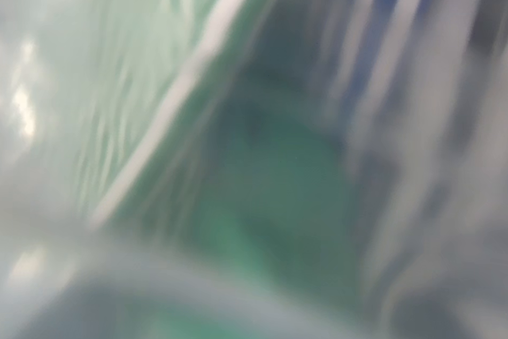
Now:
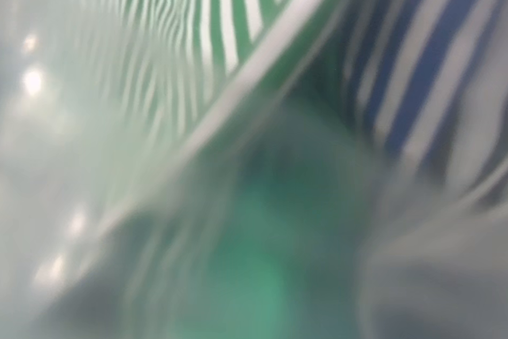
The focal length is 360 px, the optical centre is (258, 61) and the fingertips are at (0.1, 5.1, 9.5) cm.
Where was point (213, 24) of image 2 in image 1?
out of view
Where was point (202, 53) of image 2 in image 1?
[166, 25]
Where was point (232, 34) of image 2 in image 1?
[190, 2]
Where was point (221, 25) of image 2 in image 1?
out of view
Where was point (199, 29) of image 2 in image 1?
[163, 2]
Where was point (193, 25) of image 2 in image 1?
out of view
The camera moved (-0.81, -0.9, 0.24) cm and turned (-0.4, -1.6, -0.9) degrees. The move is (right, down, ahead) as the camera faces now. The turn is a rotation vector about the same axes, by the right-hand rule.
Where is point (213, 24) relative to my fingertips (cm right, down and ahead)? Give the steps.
Same point in image 1: out of view, so can't triangulate
Estimated depth ≈ 9.6 cm
Right of the camera = (x - centre x) · depth / focal length = (213 - 258) · 9.6 / 360 = -1.2 cm
Down from the camera = (y - centre y) · depth / focal length = (24 - 61) · 9.6 / 360 = -1.0 cm
Offset = (right, down, depth) - fingertips = (-1.2, -1.0, 9.6) - (0.1, 5.1, 9.5) = (-1.3, -6.1, 0.1) cm
If I closed now, would that point be between the fingertips? no
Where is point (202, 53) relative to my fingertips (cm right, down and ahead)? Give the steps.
Same point in image 1: (166, 25)
Lens distortion: small
With the camera's turn undone = (166, 25) rotated by (0.4, 1.6, 0.9) degrees = (177, 21)
Disparity in y = 21 - 53 = -32 px
Pixels from centre = 21 - 61 = -40 px
Depth = (focal length · move down - pixels from centre · move ahead) / disparity = (360 · (-0.9) - (-40) · 0.24) / (-32) = (-324 - (-9.6)) / (-32) = -314.4 / (-32) = 9.8 cm
Right of the camera = (x - centre x) · depth / focal length = (202 - 258) · 9.8 / 360 = -1.5 cm
Down from the camera = (y - centre y) · depth / focal length = (53 - 61) · 9.8 / 360 = -0.2 cm
Offset = (right, down, depth) - fingertips = (-1.5, -0.2, 9.8) - (0.1, 5.1, 9.5) = (-1.6, -5.3, 0.3) cm
If I closed now, would that point be between the fingertips? no
